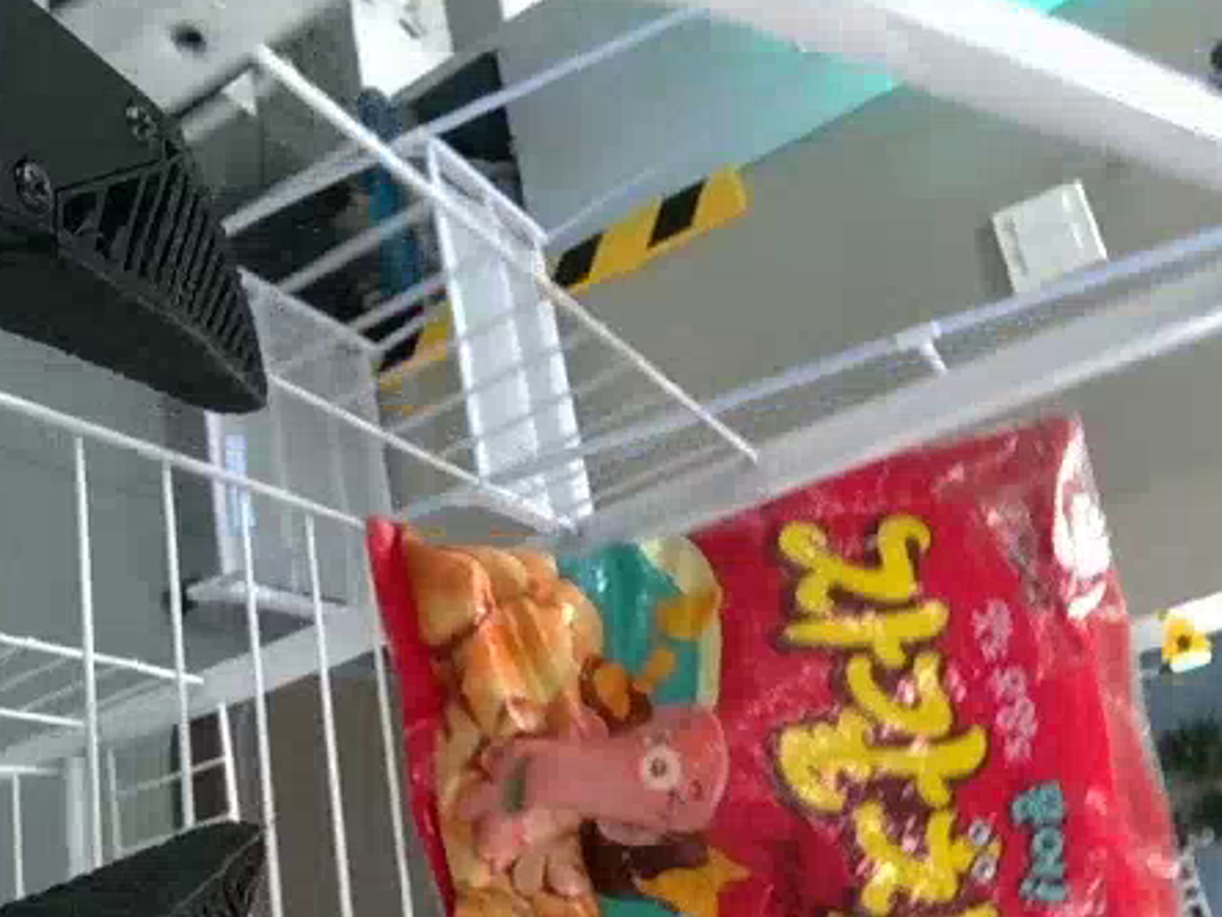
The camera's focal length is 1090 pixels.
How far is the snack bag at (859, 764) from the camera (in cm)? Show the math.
Real size ≈ 20.6 cm
Endpoints: (423, 829), (1142, 722)
Apparent size = √((1142 - 423)² + (829 - 722)²) = 727 px
Depth = focal length · real size / apparent size = 1090 · 20.6 / 727 = 30.9 cm
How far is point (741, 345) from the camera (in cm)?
159.3
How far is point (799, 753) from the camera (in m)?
0.28
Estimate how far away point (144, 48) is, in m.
0.17
